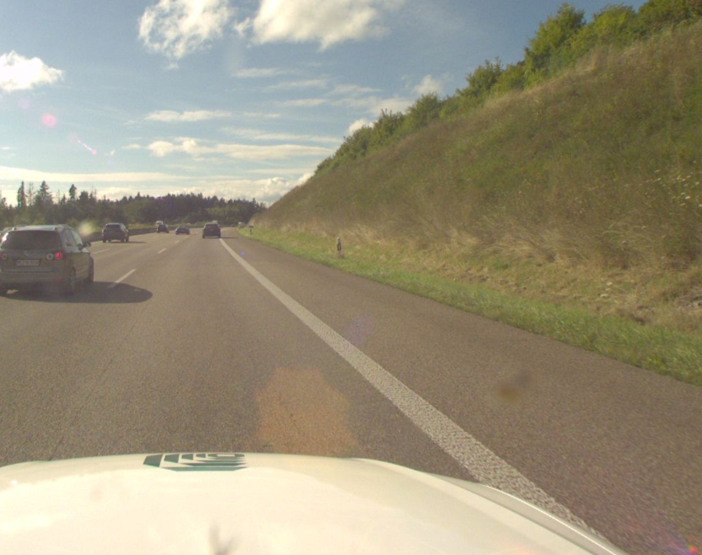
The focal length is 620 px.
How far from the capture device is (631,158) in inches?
741

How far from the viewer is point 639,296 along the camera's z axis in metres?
12.3

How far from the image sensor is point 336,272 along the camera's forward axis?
19.5 meters

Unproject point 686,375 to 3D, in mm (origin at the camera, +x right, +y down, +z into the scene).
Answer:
(3033, 889, 7144)

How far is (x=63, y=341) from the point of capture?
24.9 feet

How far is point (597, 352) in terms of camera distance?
836cm

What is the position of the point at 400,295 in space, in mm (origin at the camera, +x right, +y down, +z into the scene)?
(817, 332, 13498)

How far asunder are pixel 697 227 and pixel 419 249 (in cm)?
1221

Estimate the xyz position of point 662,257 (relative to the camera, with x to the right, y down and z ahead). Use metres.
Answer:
(5.29, -0.43, 13.06)

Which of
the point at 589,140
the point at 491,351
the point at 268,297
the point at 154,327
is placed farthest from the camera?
the point at 589,140

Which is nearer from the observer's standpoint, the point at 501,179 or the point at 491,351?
the point at 491,351

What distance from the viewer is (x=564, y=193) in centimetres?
1839

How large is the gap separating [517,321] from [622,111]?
51.5ft

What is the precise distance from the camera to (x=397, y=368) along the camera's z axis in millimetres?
6922

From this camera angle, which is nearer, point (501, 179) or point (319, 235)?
point (501, 179)

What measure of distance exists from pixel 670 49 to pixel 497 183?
24.9 feet

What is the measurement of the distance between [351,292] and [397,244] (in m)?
13.7

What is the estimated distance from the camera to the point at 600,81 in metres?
29.4

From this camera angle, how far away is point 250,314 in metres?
10.4

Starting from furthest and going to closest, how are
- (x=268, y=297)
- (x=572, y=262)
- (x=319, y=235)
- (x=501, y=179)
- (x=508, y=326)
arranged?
1. (x=319, y=235)
2. (x=501, y=179)
3. (x=572, y=262)
4. (x=268, y=297)
5. (x=508, y=326)

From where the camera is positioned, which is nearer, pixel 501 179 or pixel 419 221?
pixel 419 221

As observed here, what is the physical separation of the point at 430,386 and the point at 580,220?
10.8 metres

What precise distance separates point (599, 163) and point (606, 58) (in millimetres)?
17416
